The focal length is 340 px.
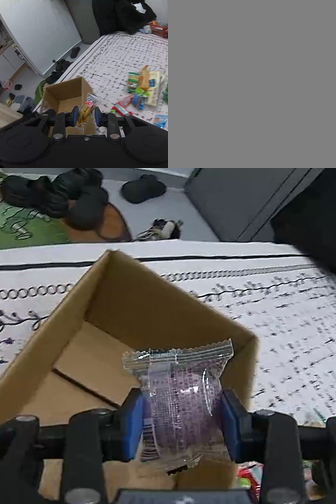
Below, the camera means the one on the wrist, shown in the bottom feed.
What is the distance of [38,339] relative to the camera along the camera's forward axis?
0.202m

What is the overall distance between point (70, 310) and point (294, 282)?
1.473 ft

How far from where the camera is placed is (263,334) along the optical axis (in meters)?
0.456

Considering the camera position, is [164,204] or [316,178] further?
[164,204]

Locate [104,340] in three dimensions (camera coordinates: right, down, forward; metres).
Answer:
(-0.063, 0.005, 0.332)

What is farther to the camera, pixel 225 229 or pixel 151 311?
pixel 225 229

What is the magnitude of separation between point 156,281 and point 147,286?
0.011 m

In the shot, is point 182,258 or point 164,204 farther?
point 164,204

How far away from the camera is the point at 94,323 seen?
336 mm

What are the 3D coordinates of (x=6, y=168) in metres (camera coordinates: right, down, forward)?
(-0.615, -0.617, 1.069)

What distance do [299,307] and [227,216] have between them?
105.0 centimetres

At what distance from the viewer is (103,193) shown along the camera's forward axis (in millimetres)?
1200

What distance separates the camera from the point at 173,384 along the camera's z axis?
0.144 meters

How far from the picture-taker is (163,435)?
0.455 feet

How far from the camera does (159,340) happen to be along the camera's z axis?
0.324m

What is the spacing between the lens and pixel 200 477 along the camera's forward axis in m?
0.240

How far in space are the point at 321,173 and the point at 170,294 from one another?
678 mm

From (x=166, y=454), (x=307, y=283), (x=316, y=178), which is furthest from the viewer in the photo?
(x=316, y=178)

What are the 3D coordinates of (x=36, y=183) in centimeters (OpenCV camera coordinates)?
(-43.3, -48.7, 97.3)

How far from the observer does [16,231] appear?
0.947m

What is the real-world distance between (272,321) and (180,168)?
1313mm

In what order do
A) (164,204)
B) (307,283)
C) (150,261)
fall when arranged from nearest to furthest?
(150,261) → (307,283) → (164,204)

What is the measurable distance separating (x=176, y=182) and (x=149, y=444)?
1654mm
